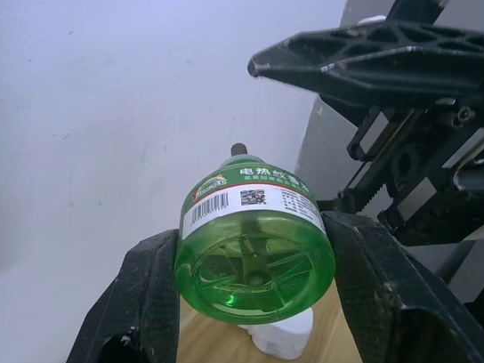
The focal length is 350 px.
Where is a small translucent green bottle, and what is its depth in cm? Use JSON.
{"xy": [255, 256], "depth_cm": 9.1}
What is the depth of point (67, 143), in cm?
22.8
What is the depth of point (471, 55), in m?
0.087
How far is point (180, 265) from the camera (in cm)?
9.2
